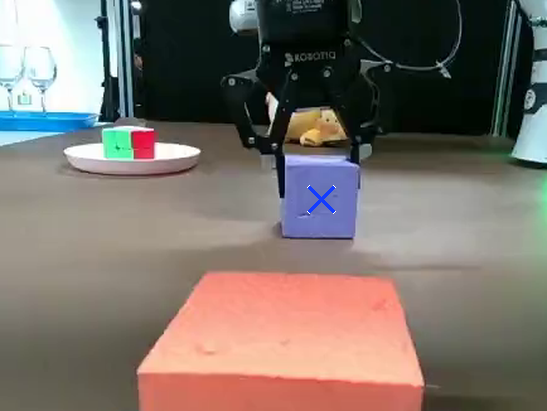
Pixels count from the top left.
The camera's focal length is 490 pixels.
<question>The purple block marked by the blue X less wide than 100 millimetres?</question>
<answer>Yes.</answer>
